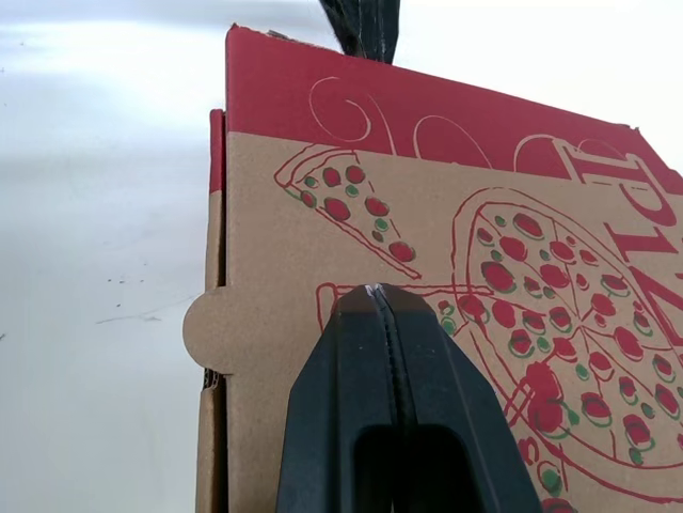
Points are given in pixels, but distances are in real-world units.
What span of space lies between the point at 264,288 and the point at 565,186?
5.04 inches

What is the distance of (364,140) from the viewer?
0.13 metres

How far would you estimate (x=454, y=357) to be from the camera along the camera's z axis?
0.224 feet

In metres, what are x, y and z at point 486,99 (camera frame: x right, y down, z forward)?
(0.062, -0.068, 0.181)

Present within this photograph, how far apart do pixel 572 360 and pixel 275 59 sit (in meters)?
0.13

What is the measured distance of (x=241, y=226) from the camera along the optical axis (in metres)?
0.11

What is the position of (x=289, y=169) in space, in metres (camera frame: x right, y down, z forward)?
(-0.015, -0.025, 0.119)

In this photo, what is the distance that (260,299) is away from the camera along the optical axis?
97mm

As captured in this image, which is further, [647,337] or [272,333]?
[647,337]

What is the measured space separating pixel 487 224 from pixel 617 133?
0.411 feet

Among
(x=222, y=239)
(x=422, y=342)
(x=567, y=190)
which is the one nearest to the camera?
(x=422, y=342)

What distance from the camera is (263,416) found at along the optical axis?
0.271 ft

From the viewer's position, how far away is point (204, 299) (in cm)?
9.2

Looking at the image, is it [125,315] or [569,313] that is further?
[125,315]

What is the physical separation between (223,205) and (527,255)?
3.74 inches

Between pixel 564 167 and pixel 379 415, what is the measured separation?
15.4 cm

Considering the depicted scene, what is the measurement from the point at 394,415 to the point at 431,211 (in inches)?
3.28

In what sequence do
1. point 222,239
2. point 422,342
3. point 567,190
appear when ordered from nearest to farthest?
point 422,342, point 222,239, point 567,190

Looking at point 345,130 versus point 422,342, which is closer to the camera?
point 422,342

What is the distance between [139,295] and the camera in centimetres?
21.3

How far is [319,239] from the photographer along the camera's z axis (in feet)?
0.37

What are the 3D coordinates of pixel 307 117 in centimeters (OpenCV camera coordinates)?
(-1.1, -4.3, 12.9)

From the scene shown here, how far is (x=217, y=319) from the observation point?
0.299 feet
